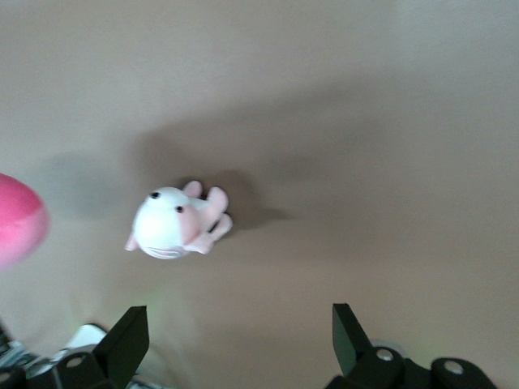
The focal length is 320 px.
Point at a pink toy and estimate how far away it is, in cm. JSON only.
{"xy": [177, 223], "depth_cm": 47.1}
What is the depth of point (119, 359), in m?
0.119
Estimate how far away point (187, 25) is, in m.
0.484
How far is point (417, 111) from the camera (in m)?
0.412
